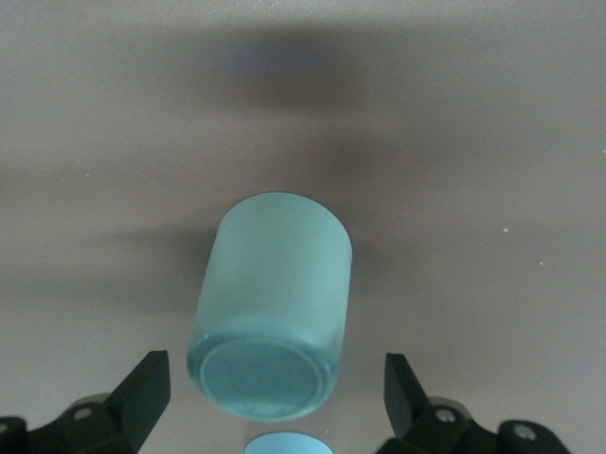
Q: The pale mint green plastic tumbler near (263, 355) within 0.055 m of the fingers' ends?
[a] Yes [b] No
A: [a]
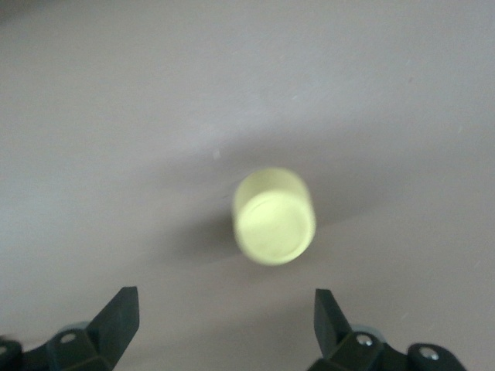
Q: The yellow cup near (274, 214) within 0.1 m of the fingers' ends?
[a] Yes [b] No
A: [a]
